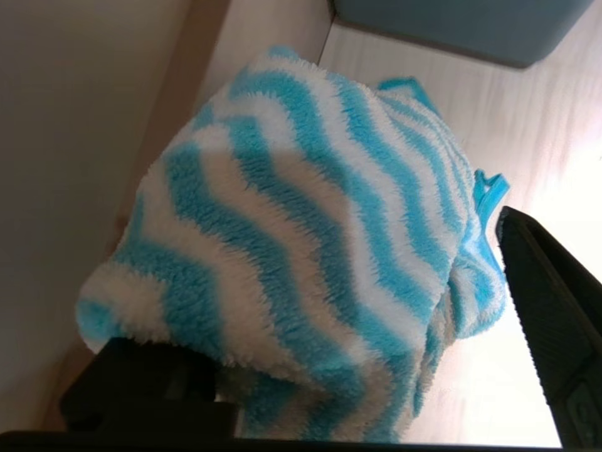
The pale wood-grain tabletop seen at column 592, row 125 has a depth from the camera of 28.1cm.
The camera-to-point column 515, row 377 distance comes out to 27.3cm.
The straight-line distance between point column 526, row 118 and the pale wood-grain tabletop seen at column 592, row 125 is 4.8cm.
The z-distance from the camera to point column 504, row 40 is 26.0cm.
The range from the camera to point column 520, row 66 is 29.1cm.
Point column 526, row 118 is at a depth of 28.9cm.
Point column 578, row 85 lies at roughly 28.5cm from the camera.
